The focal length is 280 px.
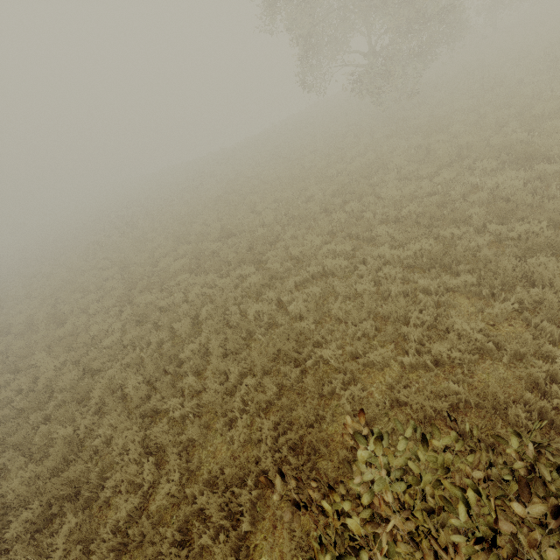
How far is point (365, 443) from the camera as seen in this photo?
192 centimetres

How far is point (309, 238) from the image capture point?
9.03 metres

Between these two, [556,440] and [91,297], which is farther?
[91,297]

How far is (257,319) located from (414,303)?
4.02 meters

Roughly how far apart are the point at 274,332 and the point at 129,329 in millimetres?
5747

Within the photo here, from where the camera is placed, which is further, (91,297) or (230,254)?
(91,297)

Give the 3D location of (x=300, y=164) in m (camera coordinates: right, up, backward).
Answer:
(1.28, 7.21, -17.41)

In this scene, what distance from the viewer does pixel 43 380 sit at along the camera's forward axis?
28.3ft

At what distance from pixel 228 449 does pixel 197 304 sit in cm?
452

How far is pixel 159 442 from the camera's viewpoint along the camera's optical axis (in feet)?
19.1

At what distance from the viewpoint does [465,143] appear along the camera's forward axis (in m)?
10.1

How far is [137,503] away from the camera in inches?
197

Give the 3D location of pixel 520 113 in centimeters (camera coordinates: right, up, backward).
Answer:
(921, 639, -1073)

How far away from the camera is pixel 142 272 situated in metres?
12.5

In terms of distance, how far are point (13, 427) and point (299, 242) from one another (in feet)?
31.9

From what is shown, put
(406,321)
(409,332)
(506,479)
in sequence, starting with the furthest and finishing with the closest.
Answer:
(406,321) → (409,332) → (506,479)

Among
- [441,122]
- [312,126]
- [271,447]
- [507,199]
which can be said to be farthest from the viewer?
[312,126]

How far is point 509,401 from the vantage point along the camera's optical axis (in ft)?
12.6

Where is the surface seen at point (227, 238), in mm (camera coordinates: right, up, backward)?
(-2387, 1874, -12625)

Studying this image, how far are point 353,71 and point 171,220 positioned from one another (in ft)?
48.6

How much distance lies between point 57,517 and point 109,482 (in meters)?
1.37

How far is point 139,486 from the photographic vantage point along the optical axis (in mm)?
5211

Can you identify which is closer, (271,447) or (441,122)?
(271,447)
